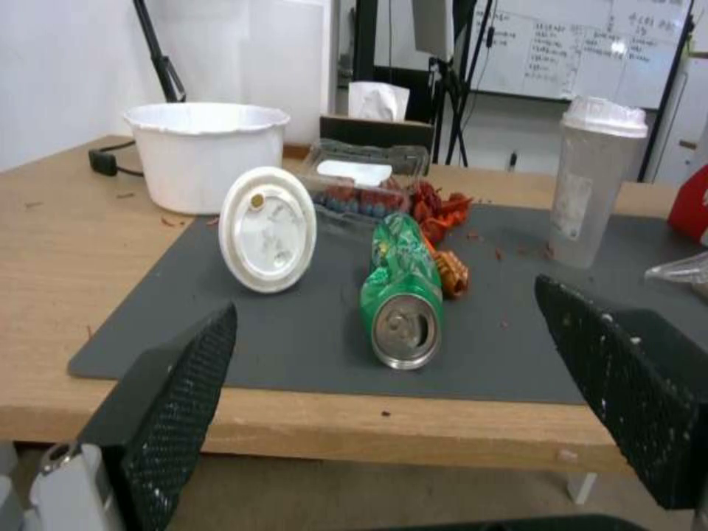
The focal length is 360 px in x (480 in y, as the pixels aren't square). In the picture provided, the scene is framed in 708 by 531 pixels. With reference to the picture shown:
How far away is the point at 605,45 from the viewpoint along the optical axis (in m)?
2.347

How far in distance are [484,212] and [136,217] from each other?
20.66 inches

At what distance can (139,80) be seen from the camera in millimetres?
780

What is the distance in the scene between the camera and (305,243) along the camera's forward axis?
1.150 feet

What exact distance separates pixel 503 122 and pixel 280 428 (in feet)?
9.455

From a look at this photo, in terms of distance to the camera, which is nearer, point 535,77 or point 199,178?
point 199,178

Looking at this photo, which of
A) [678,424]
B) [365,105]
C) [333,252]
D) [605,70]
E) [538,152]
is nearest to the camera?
[678,424]

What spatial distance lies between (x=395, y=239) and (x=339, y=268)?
0.080 metres

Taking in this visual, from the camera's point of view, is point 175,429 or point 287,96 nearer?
point 175,429

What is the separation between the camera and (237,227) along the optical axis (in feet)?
1.064

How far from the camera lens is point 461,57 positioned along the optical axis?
7.544 feet

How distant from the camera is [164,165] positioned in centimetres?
46.2

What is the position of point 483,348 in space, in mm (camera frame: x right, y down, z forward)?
(114, 52, 315)

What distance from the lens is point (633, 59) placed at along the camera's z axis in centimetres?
238.4

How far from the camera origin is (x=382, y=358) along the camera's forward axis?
0.283 metres

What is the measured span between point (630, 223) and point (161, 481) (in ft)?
2.471

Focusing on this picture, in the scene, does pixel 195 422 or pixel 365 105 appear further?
pixel 365 105

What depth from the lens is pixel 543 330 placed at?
339mm

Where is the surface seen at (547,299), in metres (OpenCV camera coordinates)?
(0.061, 0.007, 0.113)

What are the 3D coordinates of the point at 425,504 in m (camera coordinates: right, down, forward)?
(0.220, 0.535, 1.083)

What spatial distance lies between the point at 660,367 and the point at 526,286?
1.183 feet

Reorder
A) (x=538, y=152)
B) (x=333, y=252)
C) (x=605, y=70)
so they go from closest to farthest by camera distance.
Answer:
1. (x=333, y=252)
2. (x=605, y=70)
3. (x=538, y=152)

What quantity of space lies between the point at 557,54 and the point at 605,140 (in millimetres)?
2436
